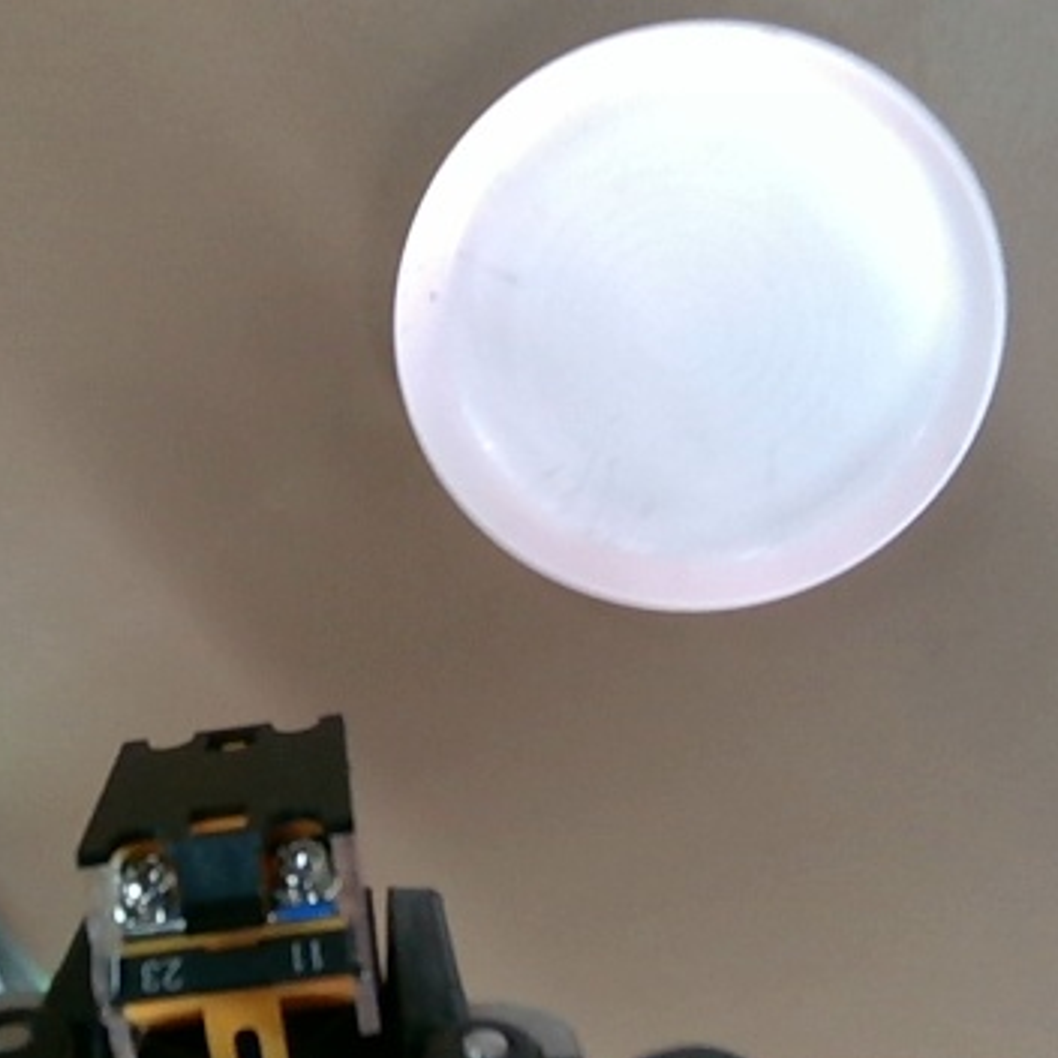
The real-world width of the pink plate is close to 185mm.
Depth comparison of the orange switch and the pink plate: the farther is the pink plate.
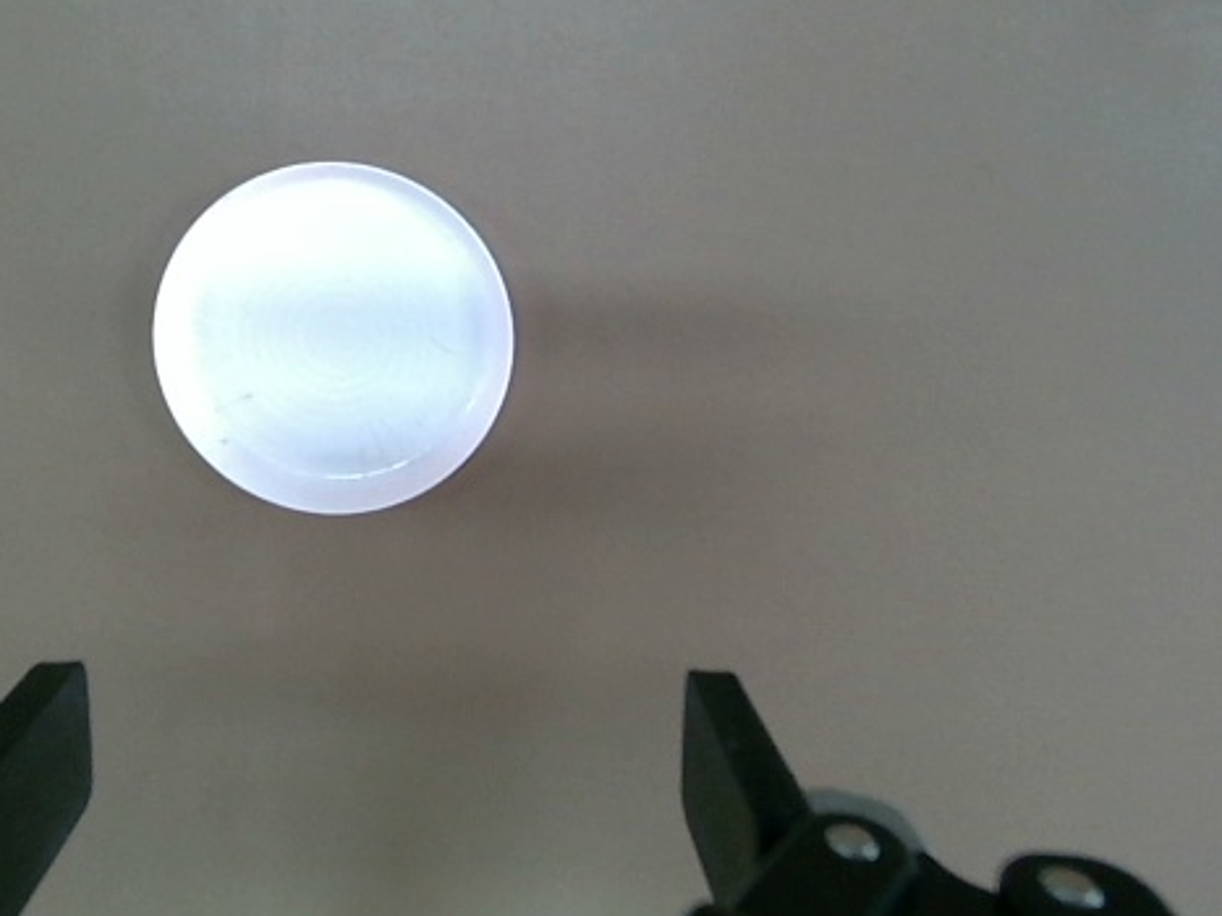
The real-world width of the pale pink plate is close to 187mm.
